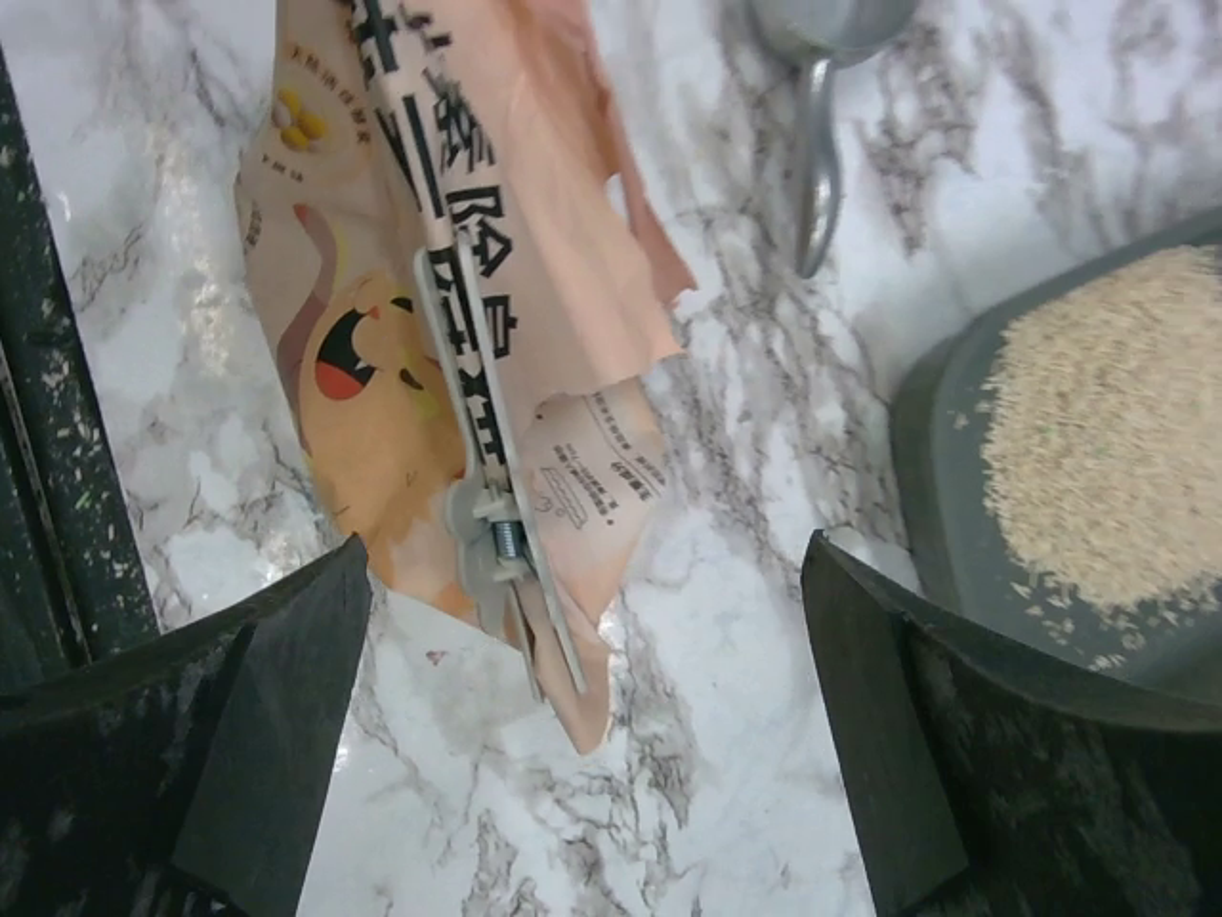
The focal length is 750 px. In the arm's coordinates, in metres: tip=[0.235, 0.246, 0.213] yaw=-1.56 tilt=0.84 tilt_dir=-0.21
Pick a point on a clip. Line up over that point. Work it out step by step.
Clip: pixel (516, 558)
Where the gripper would land: (523, 503)
Gap right in the image ≈ -0.007 m
Gap up in the image ≈ -0.010 m
Image right, in the arm's axes = (cos(yaw), sin(yaw)) = (cos(-1.56), sin(-1.56)) = (0.011, -1.000)
Image up, in the arm's axes = (-sin(yaw), cos(yaw)) = (1.000, 0.011)
Move = gap right × image right + gap up × image up = -0.007 × (0.011, -1.000) + (-0.010) × (1.000, 0.011) = (-0.010, 0.007) m
New position = tip + move = (0.235, 0.246) + (-0.010, 0.007) = (0.225, 0.253) m
Length of the move = √((-0.010)² + 0.007²) = 0.012 m
Already lined up (within 0.02 m)? 0.012 < 0.02, so yes
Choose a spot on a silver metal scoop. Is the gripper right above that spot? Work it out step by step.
Silver metal scoop: pixel (854, 37)
Where the gripper would land: (523, 503)
Gap right in the image ≈ 0.159 m
Gap up in the image ≈ 0.199 m
Image right, in the arm's axes = (cos(yaw), sin(yaw)) = (cos(-1.56), sin(-1.56)) = (0.011, -1.000)
Image up, in the arm's axes = (-sin(yaw), cos(yaw)) = (1.000, 0.011)
Move = gap right × image right + gap up × image up = 0.159 × (0.011, -1.000) + 0.199 × (1.000, 0.011) = (0.201, -0.157) m
New position = tip + move = (0.235, 0.246) + (0.201, -0.157) = (0.436, 0.089) m
Length of the move = √(0.201² + (-0.157)²) = 0.255 m
Lined up (within 0.02 m)? 0.255 ≥ 0.02, so no
